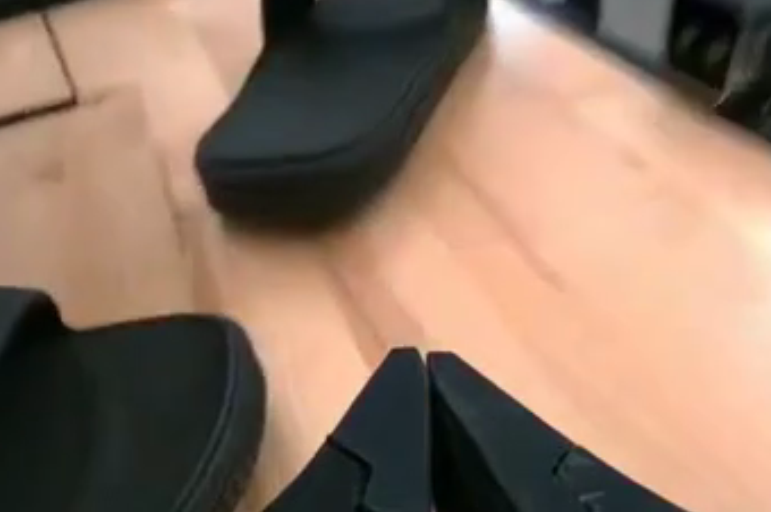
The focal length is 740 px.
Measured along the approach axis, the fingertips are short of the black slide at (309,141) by 20 cm.
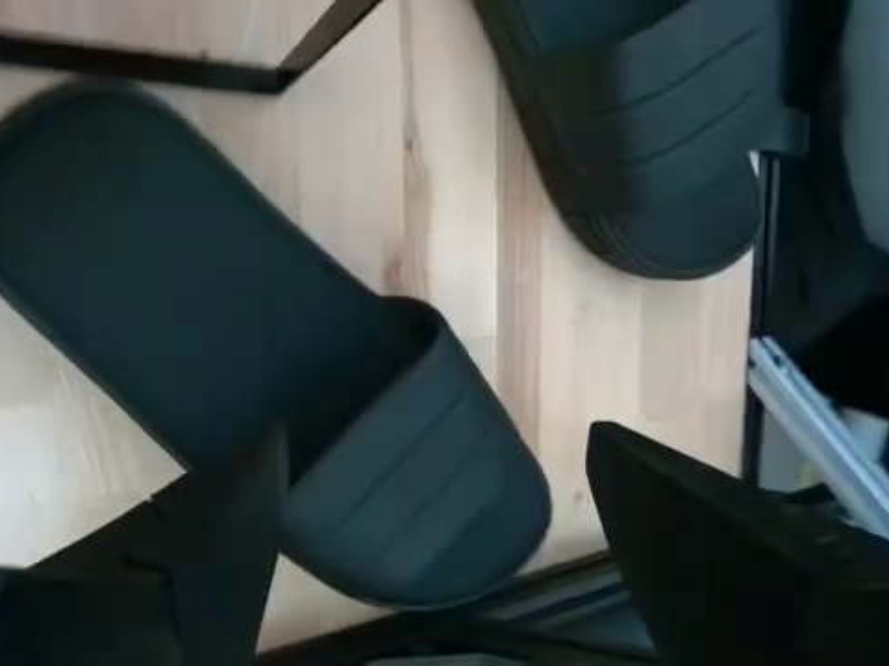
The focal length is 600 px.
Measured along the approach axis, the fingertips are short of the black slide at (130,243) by 10 cm.
